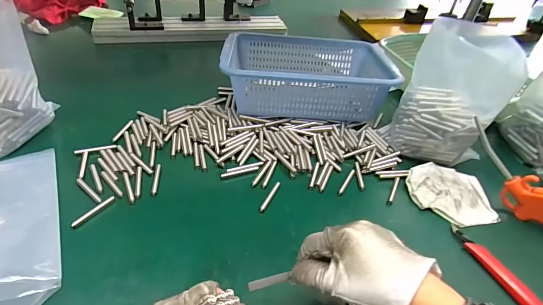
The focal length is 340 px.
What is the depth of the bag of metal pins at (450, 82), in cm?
52.4
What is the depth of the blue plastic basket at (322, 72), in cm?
65.7
